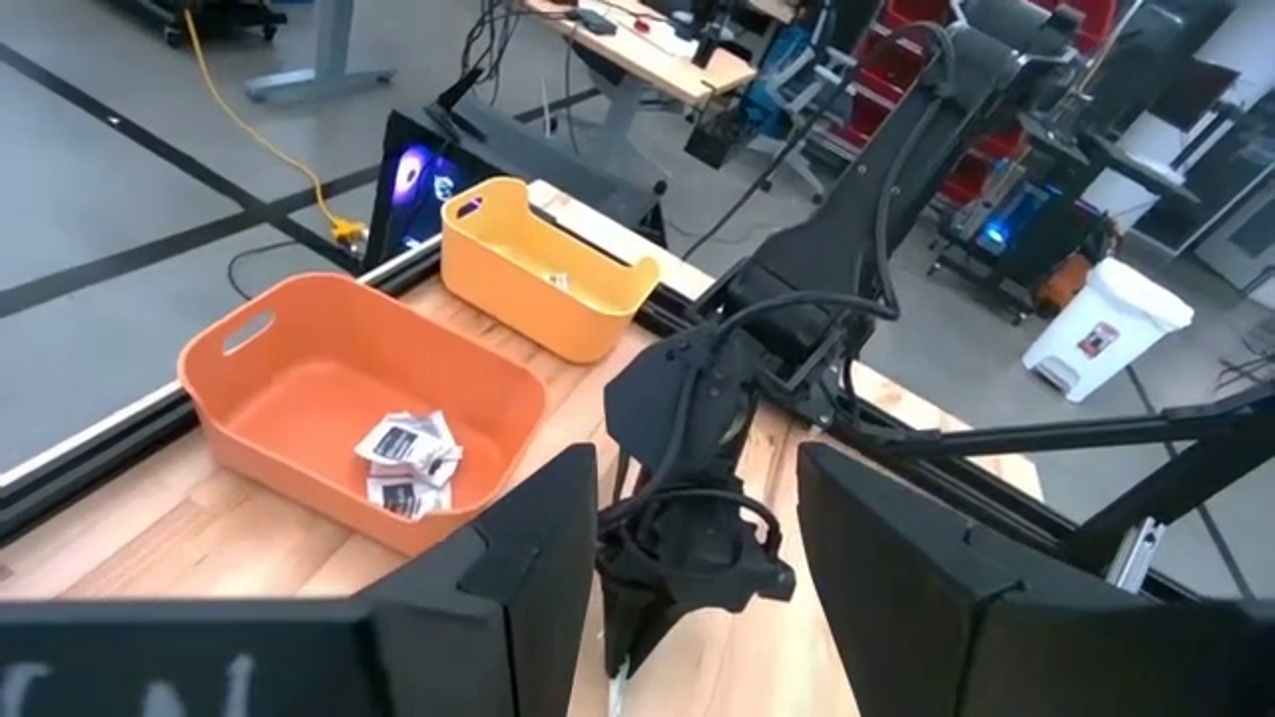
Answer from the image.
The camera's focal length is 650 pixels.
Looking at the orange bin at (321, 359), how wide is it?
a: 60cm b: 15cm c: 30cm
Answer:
b
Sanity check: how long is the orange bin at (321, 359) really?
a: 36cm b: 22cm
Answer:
b
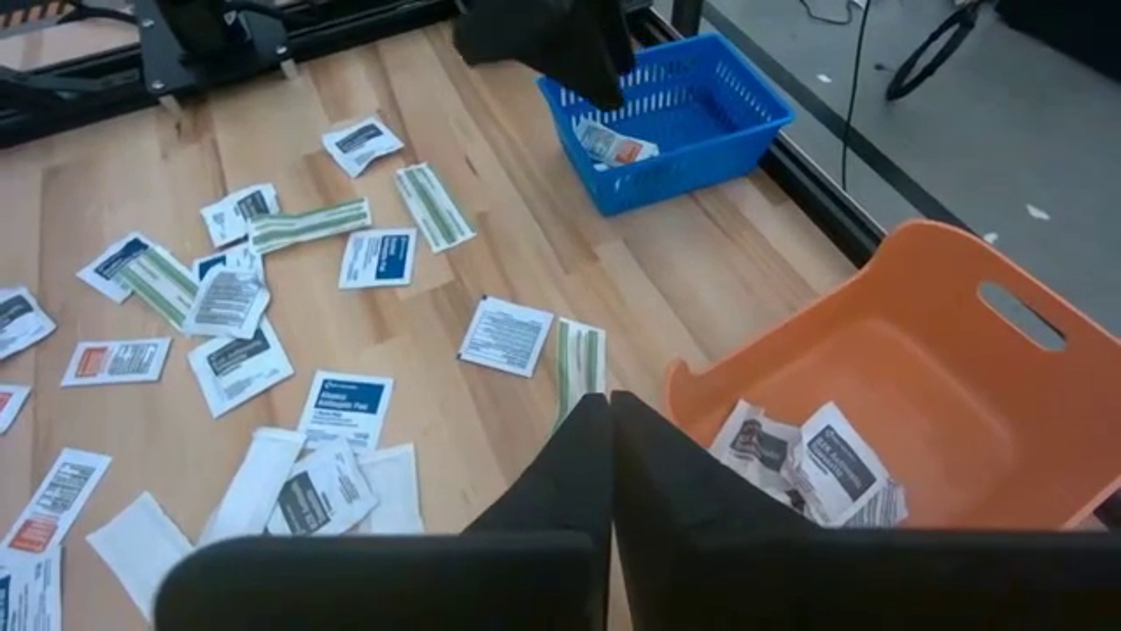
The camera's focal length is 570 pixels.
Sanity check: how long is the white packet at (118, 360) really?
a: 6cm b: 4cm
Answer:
a
